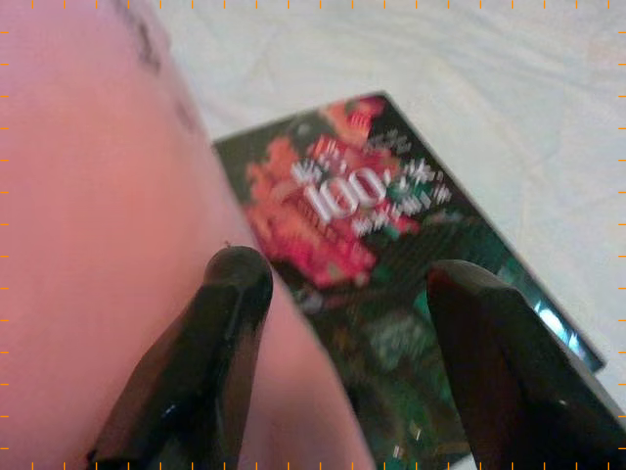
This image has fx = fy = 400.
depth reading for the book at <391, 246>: 21.0 cm
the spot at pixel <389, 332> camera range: 18.5 cm
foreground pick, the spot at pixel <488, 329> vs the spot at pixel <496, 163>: the spot at pixel <488, 329>
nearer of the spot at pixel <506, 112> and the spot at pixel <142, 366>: the spot at pixel <142, 366>
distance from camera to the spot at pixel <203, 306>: 7.2 cm
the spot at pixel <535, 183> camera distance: 25.6 cm
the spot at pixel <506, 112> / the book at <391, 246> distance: 16.0 cm
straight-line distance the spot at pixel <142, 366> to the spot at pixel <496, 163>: 25.3 cm
